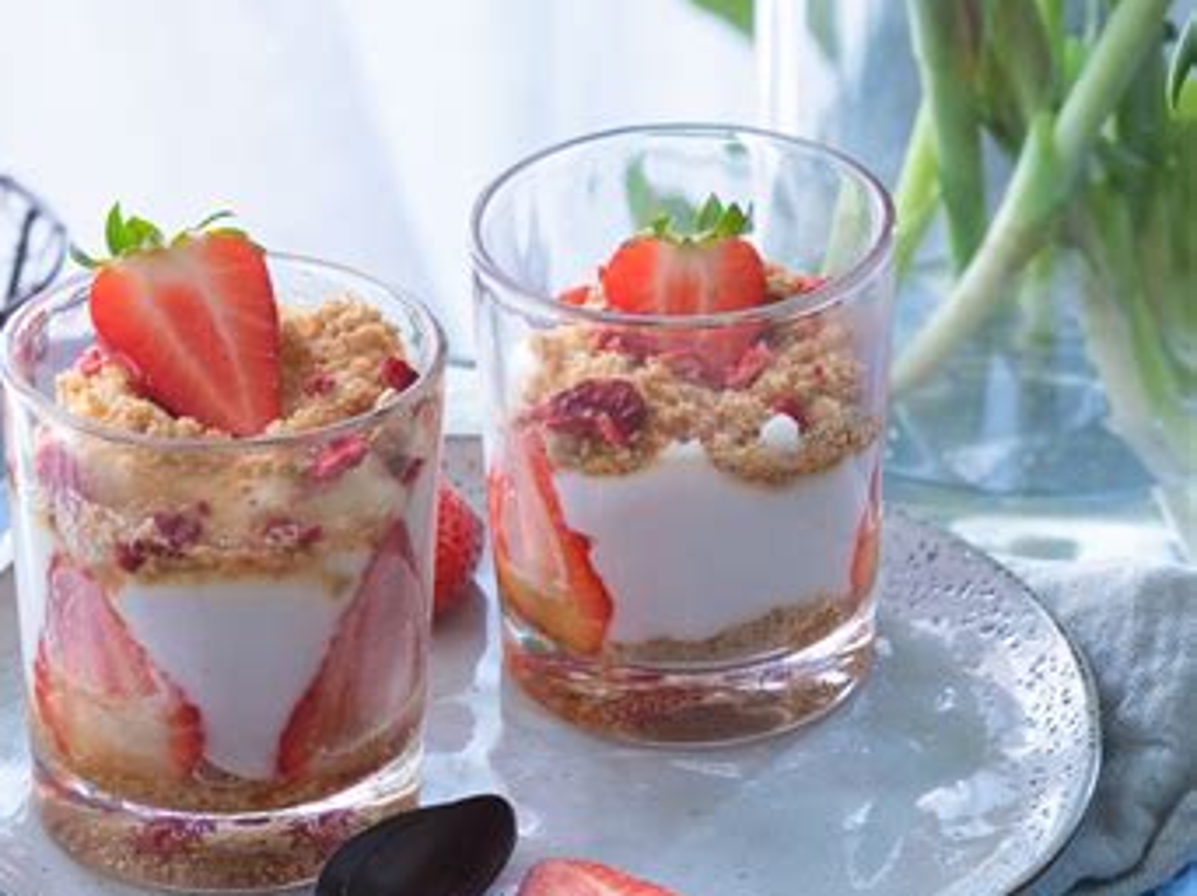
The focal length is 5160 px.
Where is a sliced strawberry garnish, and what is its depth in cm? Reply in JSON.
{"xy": [362, 666], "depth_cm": 90.5}
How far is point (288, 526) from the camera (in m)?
0.886
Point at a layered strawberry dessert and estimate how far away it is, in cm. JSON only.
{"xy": [225, 561], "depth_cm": 88.4}
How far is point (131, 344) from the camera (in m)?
0.918
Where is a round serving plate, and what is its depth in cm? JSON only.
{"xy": [715, 827], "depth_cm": 92.6}
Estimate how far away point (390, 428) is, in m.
0.894
